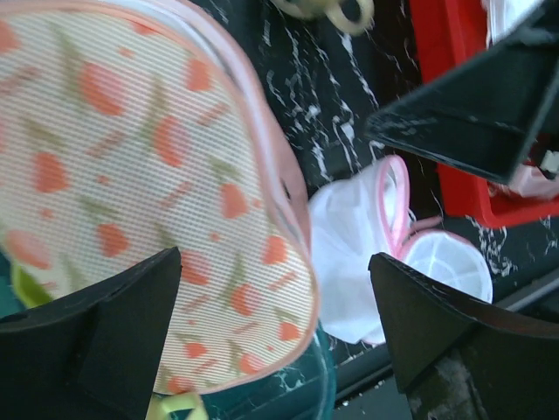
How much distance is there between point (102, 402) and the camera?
0.082 m

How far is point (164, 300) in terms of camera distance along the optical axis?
0.414ft

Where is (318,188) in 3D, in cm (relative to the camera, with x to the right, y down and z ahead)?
(4.3, -2.8, 39.3)

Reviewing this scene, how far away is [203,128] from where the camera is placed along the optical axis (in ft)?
0.692

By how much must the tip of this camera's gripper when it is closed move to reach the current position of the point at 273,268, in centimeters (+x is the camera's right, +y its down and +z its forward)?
(-0.3, 1.9, 9.0)

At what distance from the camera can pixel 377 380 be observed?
16.10 inches

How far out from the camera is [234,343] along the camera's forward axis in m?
0.279

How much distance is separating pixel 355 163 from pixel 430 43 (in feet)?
0.550

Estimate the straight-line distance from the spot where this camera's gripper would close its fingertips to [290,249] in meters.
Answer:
0.087

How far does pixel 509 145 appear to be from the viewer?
159 millimetres

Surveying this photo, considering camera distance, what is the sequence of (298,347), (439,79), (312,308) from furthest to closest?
(298,347) → (312,308) → (439,79)

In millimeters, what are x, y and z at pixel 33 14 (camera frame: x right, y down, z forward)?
(-132, -106, 180)

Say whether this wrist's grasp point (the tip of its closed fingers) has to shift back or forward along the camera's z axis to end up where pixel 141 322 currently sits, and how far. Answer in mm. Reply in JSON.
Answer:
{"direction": "back", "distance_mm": 45}

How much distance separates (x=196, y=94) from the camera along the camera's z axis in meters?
0.210

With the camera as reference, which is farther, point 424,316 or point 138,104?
point 138,104

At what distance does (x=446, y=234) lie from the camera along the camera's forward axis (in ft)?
1.332

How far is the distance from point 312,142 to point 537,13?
10.43 inches

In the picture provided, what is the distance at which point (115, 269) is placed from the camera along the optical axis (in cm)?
21.0

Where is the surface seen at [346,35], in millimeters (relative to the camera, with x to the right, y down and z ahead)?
(79, -215, 409)

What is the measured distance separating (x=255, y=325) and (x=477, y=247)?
342 millimetres

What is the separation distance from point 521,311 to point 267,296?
16.10 inches

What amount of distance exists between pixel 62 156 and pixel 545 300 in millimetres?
591

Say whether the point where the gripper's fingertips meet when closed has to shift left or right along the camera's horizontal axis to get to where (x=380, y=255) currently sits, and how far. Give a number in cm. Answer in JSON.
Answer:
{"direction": "right", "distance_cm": 4.2}

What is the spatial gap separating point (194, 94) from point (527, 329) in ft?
0.655

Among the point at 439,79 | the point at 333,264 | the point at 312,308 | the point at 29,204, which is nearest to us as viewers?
the point at 439,79

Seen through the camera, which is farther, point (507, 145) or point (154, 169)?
point (154, 169)

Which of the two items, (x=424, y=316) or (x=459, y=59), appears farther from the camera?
(x=459, y=59)
